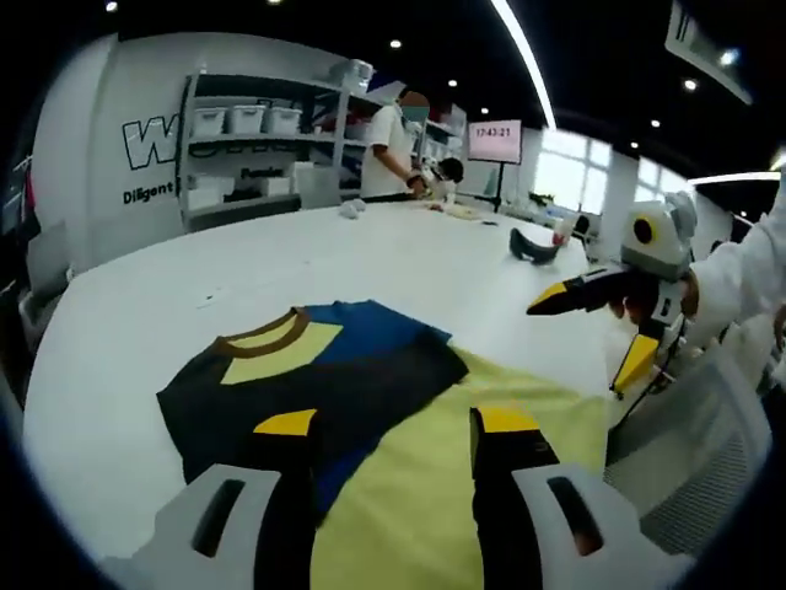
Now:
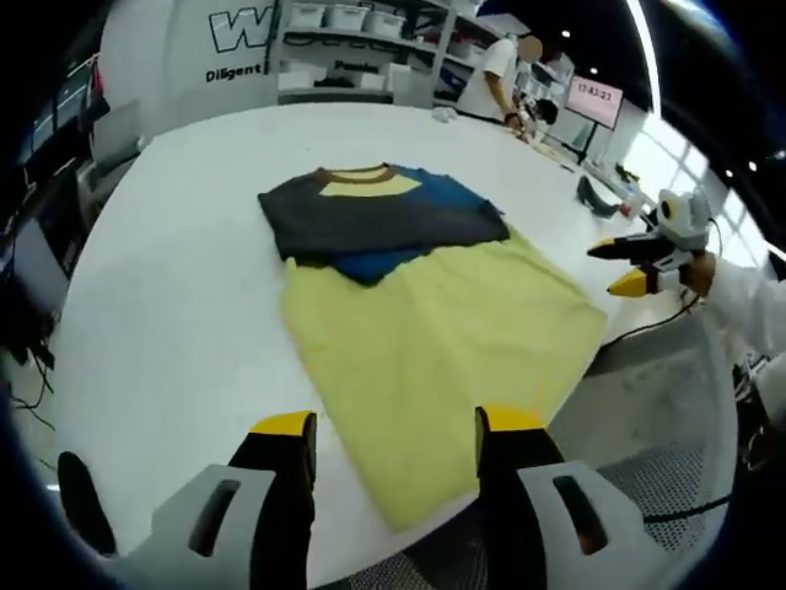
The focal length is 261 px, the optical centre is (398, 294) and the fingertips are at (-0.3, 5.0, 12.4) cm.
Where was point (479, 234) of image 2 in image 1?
[429, 385]
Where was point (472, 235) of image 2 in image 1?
[421, 391]
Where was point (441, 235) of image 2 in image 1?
[383, 411]
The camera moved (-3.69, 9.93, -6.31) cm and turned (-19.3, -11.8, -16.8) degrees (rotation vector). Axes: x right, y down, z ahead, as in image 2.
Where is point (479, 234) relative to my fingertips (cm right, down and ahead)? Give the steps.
Match in image 1: (429, 385)
Lens distortion: too large to triangulate
Estimated depth: about 32.9 cm
Right of the camera: about 10.8 cm
Down from the camera: about -8.1 cm
From the fingertips = (right, down, depth) - fingertips = (10.8, -8.1, 32.9) - (-0.3, 5.0, 12.4) = (11.1, -13.1, 20.5) cm
Between the fingers? no
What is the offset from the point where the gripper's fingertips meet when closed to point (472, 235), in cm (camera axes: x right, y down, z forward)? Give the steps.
Match in image 1: (421, 391)
Lens distortion: too large to triangulate
Estimated depth: about 32.3 cm
Right of the camera: about 9.6 cm
Down from the camera: about -7.7 cm
From the fingertips = (right, down, depth) - fingertips = (9.6, -7.7, 32.3) - (-0.3, 5.0, 12.4) = (9.9, -12.7, 19.9) cm
Between the fingers? no
